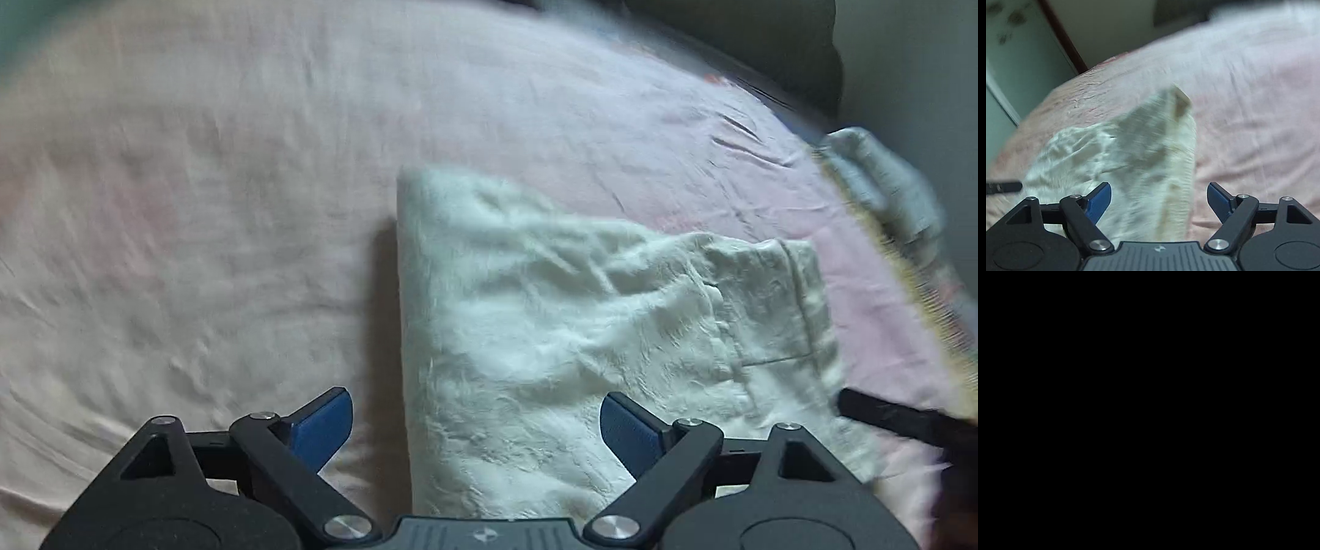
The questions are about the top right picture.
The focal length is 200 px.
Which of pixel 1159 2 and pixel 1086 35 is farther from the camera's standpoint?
pixel 1086 35

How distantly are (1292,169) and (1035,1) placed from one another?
1.98m

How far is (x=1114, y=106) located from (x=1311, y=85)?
0.38 m

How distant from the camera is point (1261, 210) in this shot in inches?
3.14

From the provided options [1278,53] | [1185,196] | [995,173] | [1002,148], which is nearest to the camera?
[1185,196]

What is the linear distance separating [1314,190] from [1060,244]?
0.616 feet

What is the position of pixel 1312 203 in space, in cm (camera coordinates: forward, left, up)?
(12.3, -13.4, -5.7)

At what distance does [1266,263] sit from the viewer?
0.04 m

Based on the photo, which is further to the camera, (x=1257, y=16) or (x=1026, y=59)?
(x=1026, y=59)

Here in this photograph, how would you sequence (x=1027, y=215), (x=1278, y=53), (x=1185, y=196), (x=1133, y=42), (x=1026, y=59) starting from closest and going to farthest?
(x=1027, y=215) < (x=1185, y=196) < (x=1278, y=53) < (x=1026, y=59) < (x=1133, y=42)

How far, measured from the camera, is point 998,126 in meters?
0.91

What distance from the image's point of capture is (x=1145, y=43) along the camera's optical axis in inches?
58.31

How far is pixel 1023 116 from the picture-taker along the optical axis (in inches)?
42.94

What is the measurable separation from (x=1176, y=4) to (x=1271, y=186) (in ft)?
4.78

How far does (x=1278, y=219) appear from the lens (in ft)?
0.21

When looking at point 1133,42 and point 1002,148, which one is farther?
point 1133,42

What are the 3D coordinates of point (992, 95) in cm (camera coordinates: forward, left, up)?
(88.4, 93.8, 23.5)

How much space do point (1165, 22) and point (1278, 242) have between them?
5.106 feet

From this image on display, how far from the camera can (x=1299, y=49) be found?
0.961ft

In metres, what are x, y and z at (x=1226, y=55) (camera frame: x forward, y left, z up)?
(0.394, -0.159, 0.175)

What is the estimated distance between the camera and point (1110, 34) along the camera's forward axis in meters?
1.47

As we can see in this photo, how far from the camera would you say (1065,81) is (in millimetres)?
1524

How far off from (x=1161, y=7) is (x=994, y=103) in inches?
50.55
